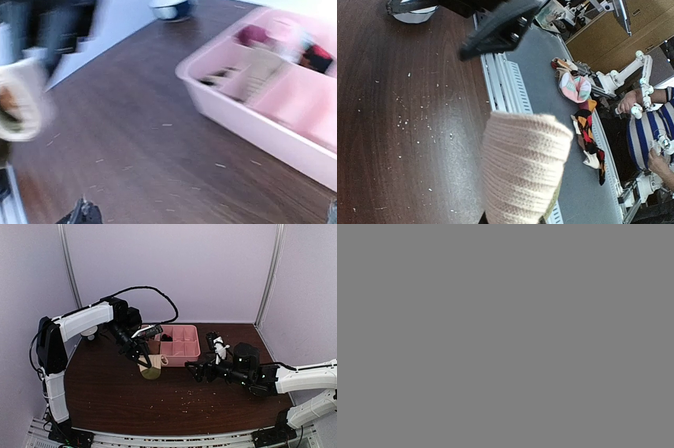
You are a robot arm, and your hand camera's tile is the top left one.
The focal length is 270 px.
The axial distance from the jaws to the roll at pixel <8, 107> is 3.2cm.
The up/down offset of the roll at pixel <8, 107> from the tool axis, in the gripper's own frame, is 2.9cm up.
With respect to the gripper tips, the lateral displacement of the roll at pixel <8, 107> is 10.5cm left.
